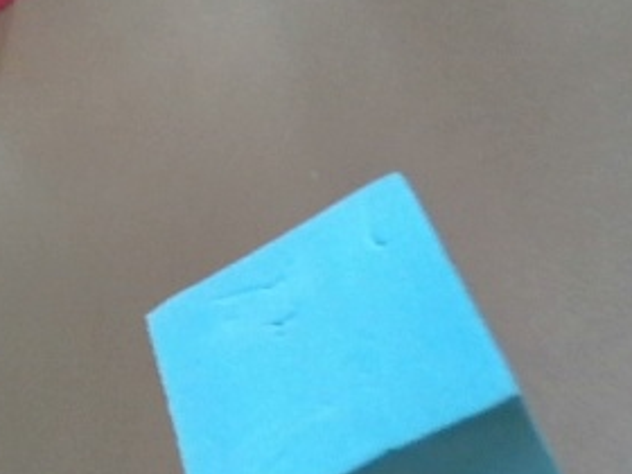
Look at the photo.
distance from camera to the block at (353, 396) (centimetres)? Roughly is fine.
Somewhere near 16 centimeters.
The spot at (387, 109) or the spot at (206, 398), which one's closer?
The spot at (206, 398) is closer.
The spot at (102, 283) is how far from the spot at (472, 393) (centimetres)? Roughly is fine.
About 17 centimeters apart.
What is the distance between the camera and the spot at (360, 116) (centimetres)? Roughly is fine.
It's 29 centimeters away.
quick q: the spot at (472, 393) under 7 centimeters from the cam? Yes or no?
no
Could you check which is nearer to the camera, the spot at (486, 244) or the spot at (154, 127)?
The spot at (486, 244) is nearer the lens.
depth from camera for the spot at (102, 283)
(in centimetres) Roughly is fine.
It's about 29 centimeters away.
